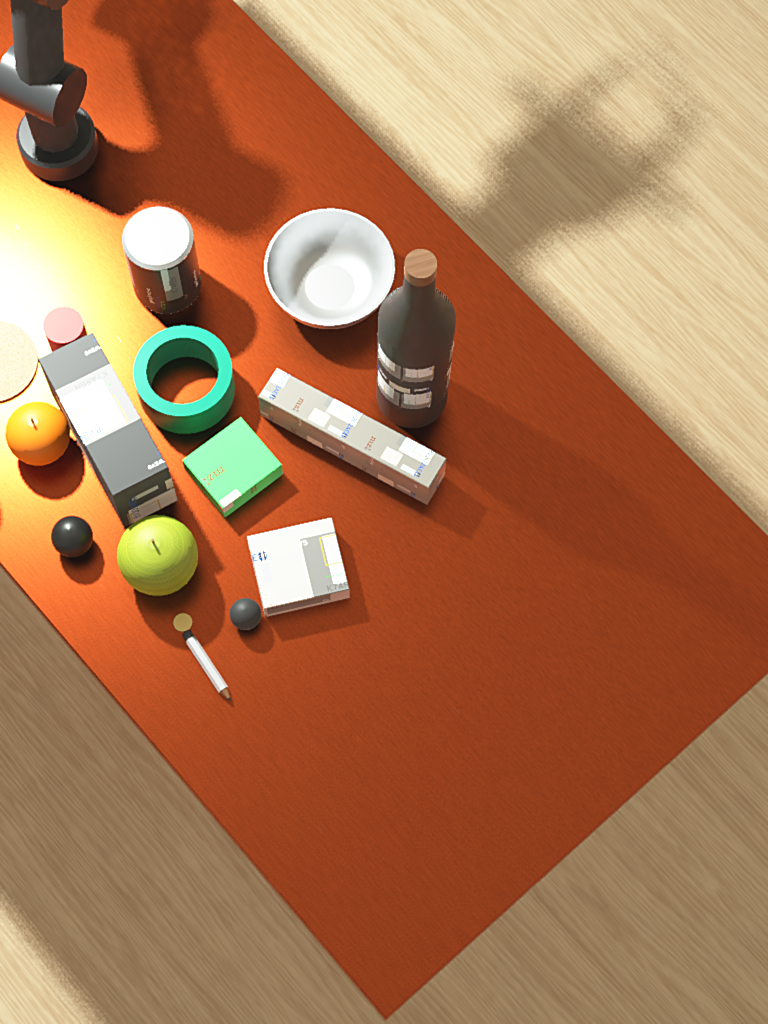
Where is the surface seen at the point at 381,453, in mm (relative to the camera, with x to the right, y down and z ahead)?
(-3, -60, 1874)

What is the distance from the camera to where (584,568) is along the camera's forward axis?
1.89 metres

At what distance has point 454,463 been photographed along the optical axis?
1926 millimetres

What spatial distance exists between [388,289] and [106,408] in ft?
1.08

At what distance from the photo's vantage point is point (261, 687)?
1841mm

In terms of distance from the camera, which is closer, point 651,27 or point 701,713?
point 701,713

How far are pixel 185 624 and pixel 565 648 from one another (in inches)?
15.27

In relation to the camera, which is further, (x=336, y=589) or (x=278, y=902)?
(x=278, y=902)

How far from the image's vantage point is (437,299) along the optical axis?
1.73 meters

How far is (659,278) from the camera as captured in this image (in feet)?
9.44

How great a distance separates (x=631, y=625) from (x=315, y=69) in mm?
1459

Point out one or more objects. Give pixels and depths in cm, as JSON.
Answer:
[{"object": "bottle", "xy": [415, 346], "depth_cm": 175.8}, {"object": "bowl", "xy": [329, 268], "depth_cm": 199.8}]

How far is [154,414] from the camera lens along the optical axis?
1.91 metres

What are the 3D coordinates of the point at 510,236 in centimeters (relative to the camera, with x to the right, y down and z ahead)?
(20.1, -43.8, 290.1)

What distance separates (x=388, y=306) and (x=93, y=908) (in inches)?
45.43

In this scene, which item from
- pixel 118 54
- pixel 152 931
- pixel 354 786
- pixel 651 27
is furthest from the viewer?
pixel 651 27

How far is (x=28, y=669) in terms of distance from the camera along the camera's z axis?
8.694ft

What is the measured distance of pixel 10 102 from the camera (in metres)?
1.93
